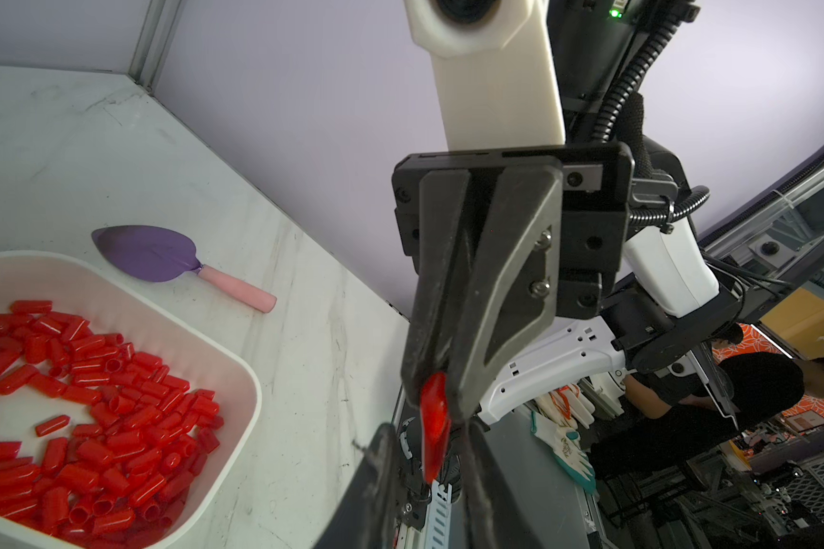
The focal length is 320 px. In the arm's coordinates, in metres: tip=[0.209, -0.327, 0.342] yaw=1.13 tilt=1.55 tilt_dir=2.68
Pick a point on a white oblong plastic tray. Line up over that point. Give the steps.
White oblong plastic tray: at (59, 278)
Going straight down, the gripper lands at: (434, 441)
Error right in the picture ≈ -0.219 m
Error up in the picture ≈ 0.192 m
Picture right, in the arm's axes = (cos(yaw), sin(yaw)) = (cos(1.13), sin(1.13)) = (0.427, 0.904)
Picture up, in the arm's axes = (-sin(yaw), cos(yaw)) = (-0.904, 0.427)
Move = error right · picture right + error up · picture up = -0.219 · (0.427, 0.904) + 0.192 · (-0.904, 0.427) = (-0.267, -0.116) m
Goal = tip + move = (0.209, -0.327) + (-0.267, -0.116) = (-0.058, -0.443) m
Distance to move = √((-0.267)² + (-0.116)²) = 0.291 m
Lined up before moving (within 0.02 m)? 0.291 ≥ 0.02, so no
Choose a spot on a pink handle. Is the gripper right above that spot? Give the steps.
Pink handle: at (253, 296)
Going straight down, the gripper lands at: (434, 441)
Error right in the picture ≈ -0.083 m
Error up in the picture ≈ 0.314 m
Picture right, in the arm's axes = (cos(yaw), sin(yaw)) = (cos(1.13), sin(1.13)) = (0.427, 0.904)
Picture up, in the arm's axes = (-sin(yaw), cos(yaw)) = (-0.904, 0.427)
Move = error right · picture right + error up · picture up = -0.083 · (0.427, 0.904) + 0.314 · (-0.904, 0.427) = (-0.319, 0.059) m
Goal = tip + move = (0.209, -0.327) + (-0.319, 0.059) = (-0.110, -0.268) m
Distance to move = √((-0.319)² + 0.059²) = 0.324 m
Lined up (within 0.02 m)? 0.324 ≥ 0.02, so no
